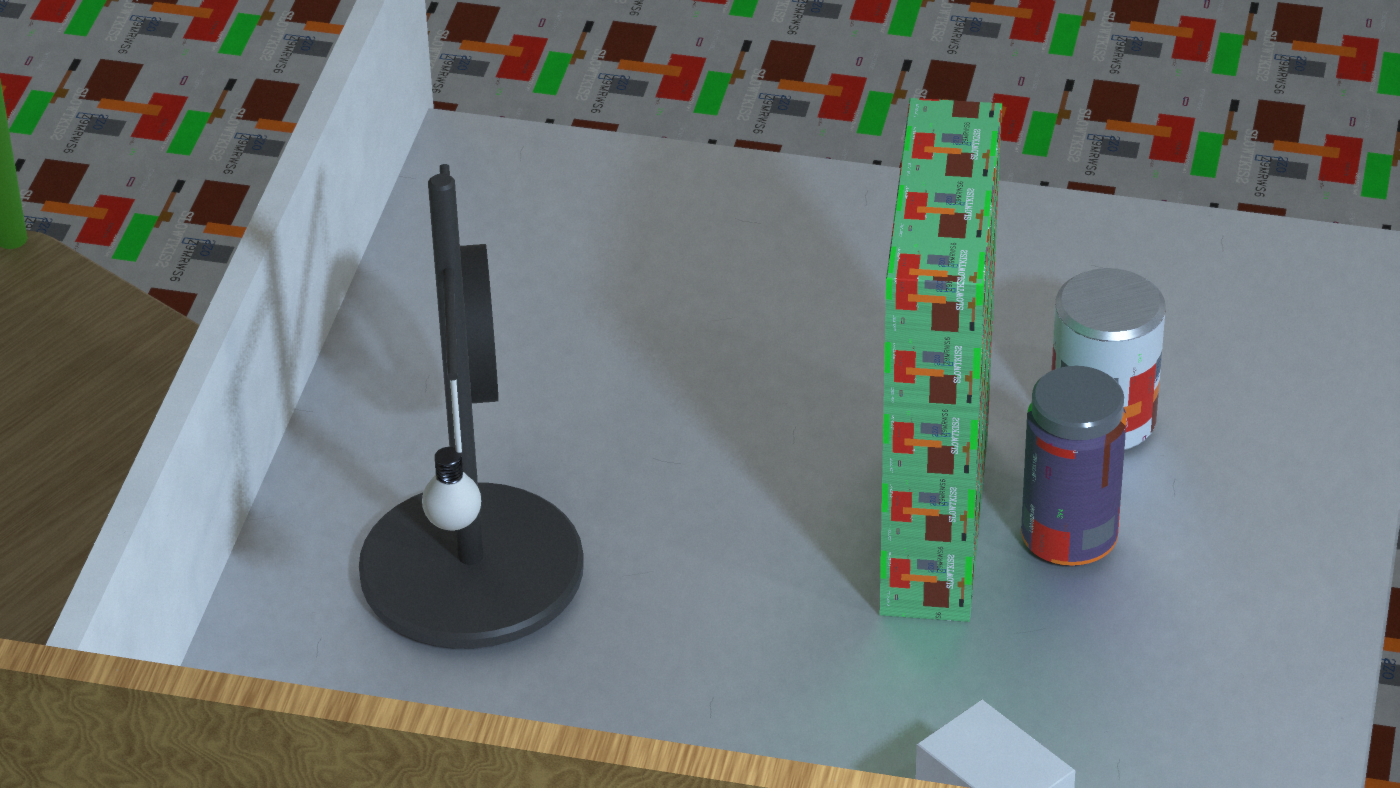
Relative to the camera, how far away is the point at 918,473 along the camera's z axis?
250.6cm

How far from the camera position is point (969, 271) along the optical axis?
2.40 meters

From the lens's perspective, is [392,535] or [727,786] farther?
[392,535]

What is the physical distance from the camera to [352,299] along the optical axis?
111.89 inches

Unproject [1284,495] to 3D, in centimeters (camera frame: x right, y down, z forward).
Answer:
(39.6, 6.9, 267.4)

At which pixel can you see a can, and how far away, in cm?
(1114,338), 263.5 cm

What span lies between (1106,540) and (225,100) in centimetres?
211.6

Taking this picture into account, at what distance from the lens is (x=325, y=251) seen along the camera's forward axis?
9.116 feet

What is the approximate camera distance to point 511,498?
266.5 centimetres

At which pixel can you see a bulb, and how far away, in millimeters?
(450, 493), 2411 millimeters

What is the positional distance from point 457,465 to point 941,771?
348 millimetres

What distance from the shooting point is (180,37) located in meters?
4.61

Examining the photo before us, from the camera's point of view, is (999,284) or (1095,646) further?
(999,284)

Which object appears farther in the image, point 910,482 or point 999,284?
point 999,284

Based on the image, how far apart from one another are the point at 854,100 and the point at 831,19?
0.511 ft

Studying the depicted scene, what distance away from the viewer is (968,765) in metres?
2.40

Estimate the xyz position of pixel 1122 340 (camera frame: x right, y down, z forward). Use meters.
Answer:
(0.282, -0.036, 2.635)

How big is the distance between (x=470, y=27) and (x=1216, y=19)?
87.0 centimetres

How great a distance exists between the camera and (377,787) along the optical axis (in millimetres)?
1985
